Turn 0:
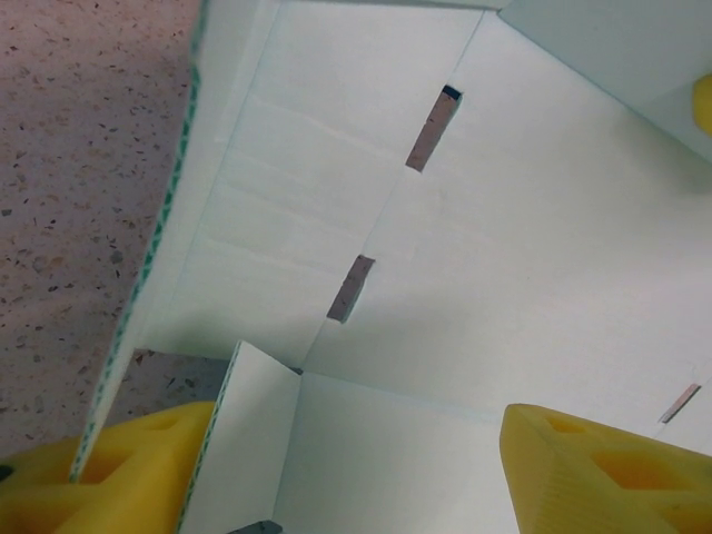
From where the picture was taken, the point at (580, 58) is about four inches away.
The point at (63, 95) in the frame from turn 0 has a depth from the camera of seven inches.
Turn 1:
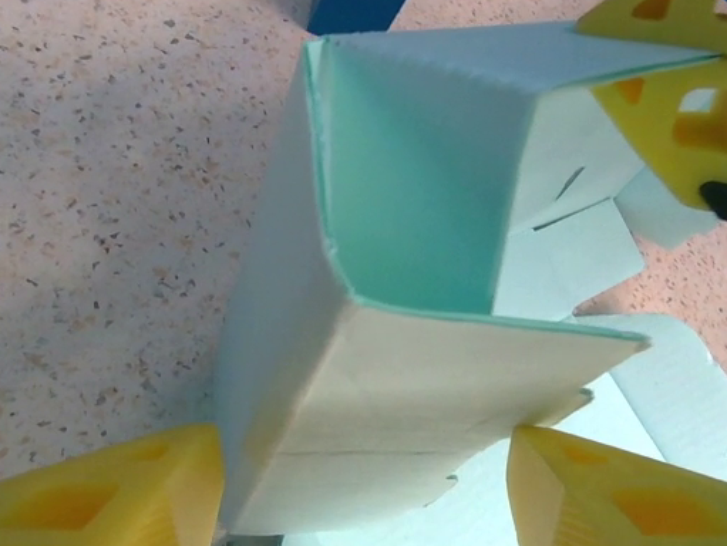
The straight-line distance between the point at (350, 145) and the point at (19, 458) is five inches.
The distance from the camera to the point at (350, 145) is three inches.
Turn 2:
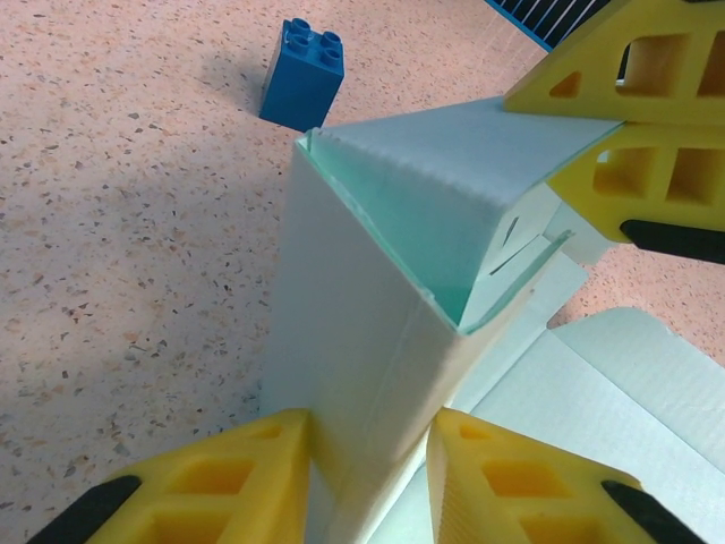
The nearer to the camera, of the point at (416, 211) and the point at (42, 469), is the point at (416, 211).
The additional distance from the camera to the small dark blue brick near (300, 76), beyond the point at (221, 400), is three inches.
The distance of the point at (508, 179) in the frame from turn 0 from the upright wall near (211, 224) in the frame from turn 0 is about three inches.
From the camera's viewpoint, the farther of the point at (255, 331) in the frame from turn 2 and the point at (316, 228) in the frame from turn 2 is the point at (255, 331) in the frame from turn 2.
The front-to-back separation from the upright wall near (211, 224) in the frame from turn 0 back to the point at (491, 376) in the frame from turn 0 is two inches.
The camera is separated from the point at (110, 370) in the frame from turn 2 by five inches.
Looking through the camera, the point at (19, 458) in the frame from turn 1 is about five inches away.
